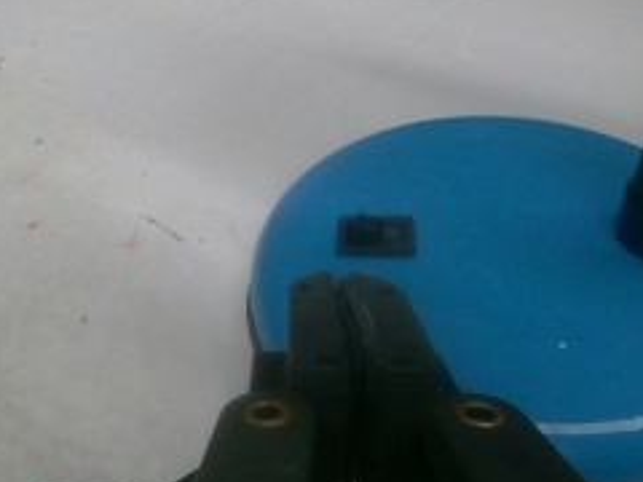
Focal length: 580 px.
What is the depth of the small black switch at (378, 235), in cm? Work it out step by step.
Actual size ~ 2.0 cm
Endpoints: (338, 235), (413, 235)
Size in pixels = 413 - 338 = 75 px
Distance = focal length * actual size / size in pixels = 580 * 2.0 / 75 = 15.5 cm
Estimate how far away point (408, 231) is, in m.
0.159
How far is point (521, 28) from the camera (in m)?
0.298
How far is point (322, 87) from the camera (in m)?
0.275
